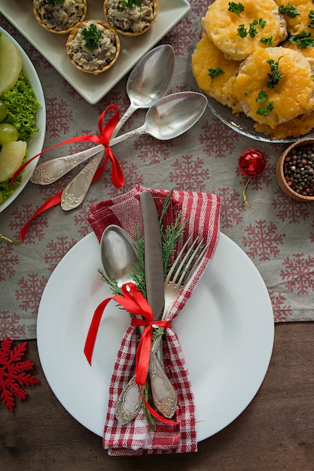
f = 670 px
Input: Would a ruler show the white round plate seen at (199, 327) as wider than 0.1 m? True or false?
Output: true
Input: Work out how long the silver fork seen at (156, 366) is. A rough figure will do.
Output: 0.21 m
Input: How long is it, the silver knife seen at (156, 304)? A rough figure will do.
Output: 0.24 m
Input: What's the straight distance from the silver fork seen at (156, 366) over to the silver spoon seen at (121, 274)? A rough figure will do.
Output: 0.11 m
